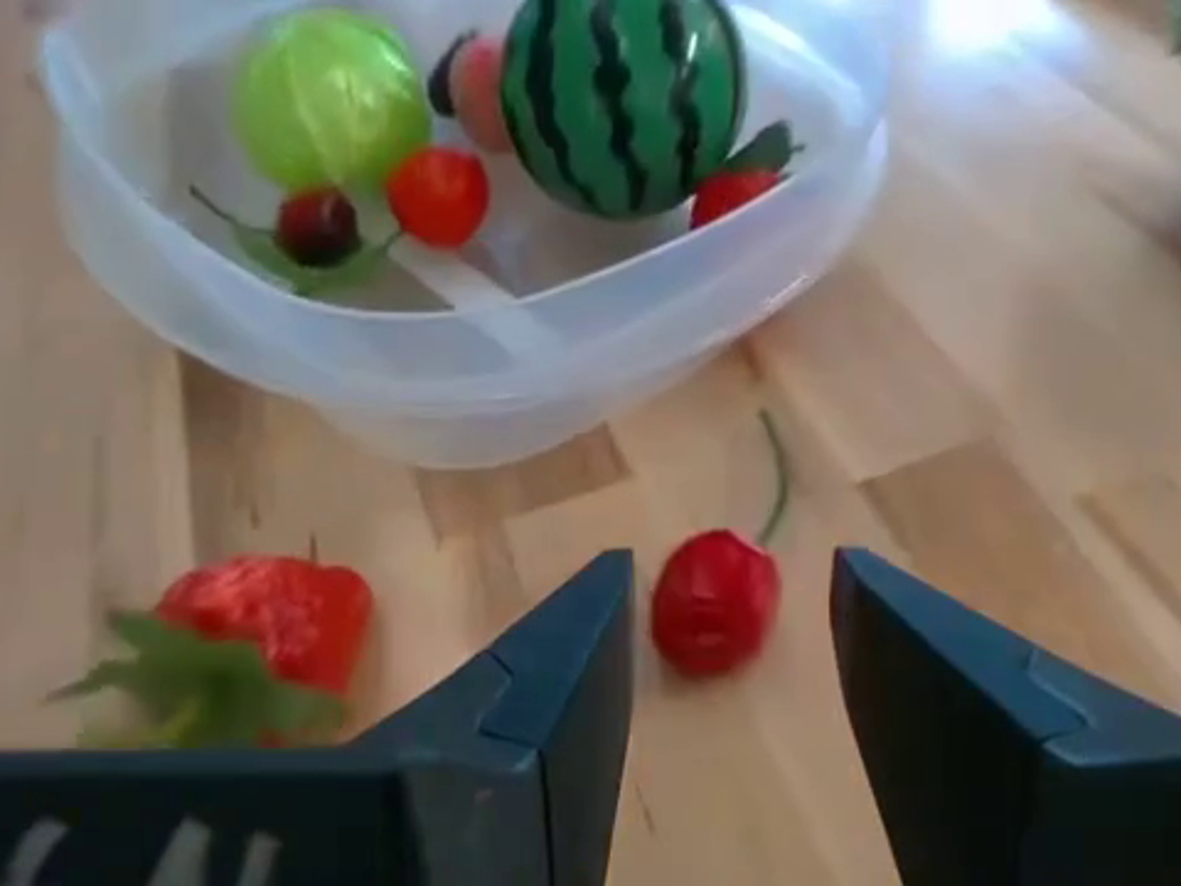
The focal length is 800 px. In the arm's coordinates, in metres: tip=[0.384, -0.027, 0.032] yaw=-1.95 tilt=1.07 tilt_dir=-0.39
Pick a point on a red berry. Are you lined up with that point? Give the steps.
Red berry: at (714, 594)
Where the gripper would land, going straight down: (719, 709)
Gap right in the image: about -0.001 m
Gap up in the image: about 0.014 m
Image right, in the arm's axes = (cos(yaw), sin(yaw)) = (cos(-1.95), sin(-1.95)) = (-0.370, -0.929)
Image up, in the arm's axes = (-sin(yaw), cos(yaw)) = (0.929, -0.370)
Move = gap right * image right + gap up * image up = -0.001 * (-0.370, -0.929) + 0.014 * (0.929, -0.370) = (0.013, -0.004) m
Goal = tip + move = (0.384, -0.027) + (0.013, -0.004) = (0.397, -0.031) m
Length of the move = sqrt(0.013^2 + (-0.004)^2) = 0.014 m
Lined up (within 0.02 m)? 0.014 < 0.02, so yes
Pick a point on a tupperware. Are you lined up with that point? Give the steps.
Tupperware: at (530, 331)
Where the gripper would land, going straight down: (719, 709)
Gap right in the image: about -0.034 m
Gap up in the image: about 0.045 m
Image right, in the arm's axes = (cos(yaw), sin(yaw)) = (cos(-1.95), sin(-1.95)) = (-0.370, -0.929)
Image up, in the arm's axes = (-sin(yaw), cos(yaw)) = (0.929, -0.370)
Move = gap right * image right + gap up * image up = -0.034 * (-0.370, -0.929) + 0.045 * (0.929, -0.370) = (0.054, 0.015) m
Goal = tip + move = (0.384, -0.027) + (0.054, 0.015) = (0.438, -0.012) m
Length of the move = sqrt(0.054^2 + 0.015^2) = 0.056 m
Lined up (within 0.02 m)? 0.056 >= 0.02, so no
